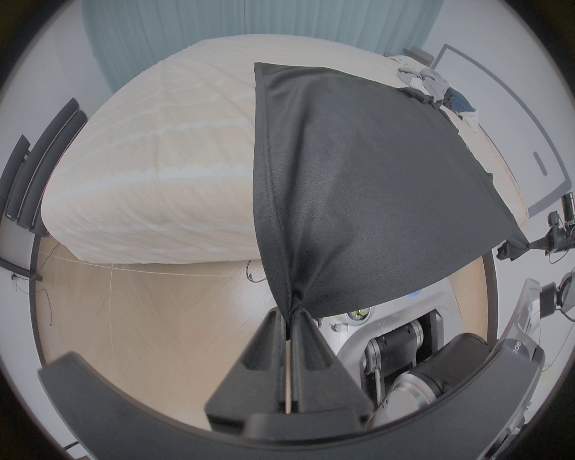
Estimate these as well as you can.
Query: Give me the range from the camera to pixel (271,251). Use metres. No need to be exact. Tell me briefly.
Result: 0.12 m or so.
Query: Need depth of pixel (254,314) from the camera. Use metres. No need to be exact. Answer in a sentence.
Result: The camera is 0.47 m from pixel (254,314).
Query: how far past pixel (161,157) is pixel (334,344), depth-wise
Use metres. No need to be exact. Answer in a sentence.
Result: Pixel (334,344) is 0.10 m farther back.
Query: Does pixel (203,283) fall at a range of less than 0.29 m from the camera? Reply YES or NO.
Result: NO
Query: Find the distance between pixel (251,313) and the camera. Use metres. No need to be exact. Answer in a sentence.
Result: That's 0.47 m.
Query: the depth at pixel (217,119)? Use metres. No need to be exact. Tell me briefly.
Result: Around 0.16 m.
